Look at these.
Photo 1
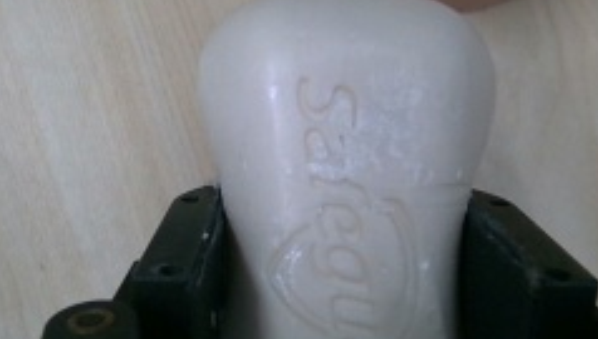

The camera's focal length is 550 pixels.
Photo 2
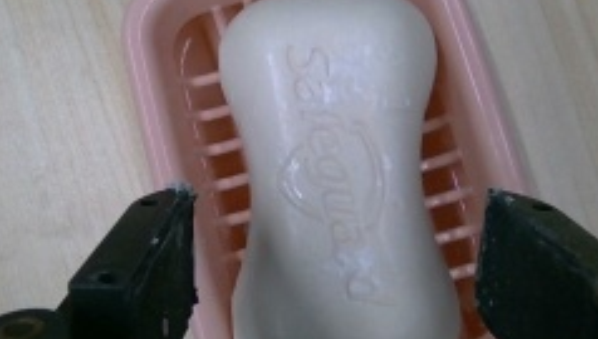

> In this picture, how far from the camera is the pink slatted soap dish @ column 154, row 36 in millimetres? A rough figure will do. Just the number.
135
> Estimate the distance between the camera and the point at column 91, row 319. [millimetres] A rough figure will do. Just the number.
65
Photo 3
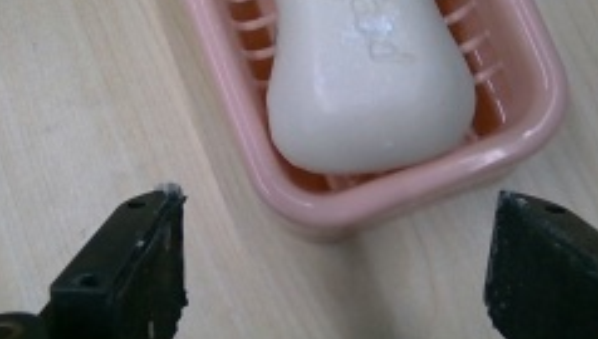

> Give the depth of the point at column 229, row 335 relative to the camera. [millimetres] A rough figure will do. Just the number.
162
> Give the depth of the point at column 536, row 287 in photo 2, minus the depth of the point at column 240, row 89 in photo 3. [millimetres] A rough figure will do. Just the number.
-62
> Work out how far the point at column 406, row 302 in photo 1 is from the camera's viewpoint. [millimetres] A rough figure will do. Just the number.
69
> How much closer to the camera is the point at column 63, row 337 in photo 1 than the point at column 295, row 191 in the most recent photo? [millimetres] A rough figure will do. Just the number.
78
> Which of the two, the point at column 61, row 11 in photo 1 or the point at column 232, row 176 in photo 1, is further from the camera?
point at column 61, row 11 in photo 1
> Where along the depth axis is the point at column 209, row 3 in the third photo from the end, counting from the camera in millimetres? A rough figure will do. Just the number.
162
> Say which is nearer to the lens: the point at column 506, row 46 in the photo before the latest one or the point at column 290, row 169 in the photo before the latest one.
point at column 290, row 169 in the photo before the latest one
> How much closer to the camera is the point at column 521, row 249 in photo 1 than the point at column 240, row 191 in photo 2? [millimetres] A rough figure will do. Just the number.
68
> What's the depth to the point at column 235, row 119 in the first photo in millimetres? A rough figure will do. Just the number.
74
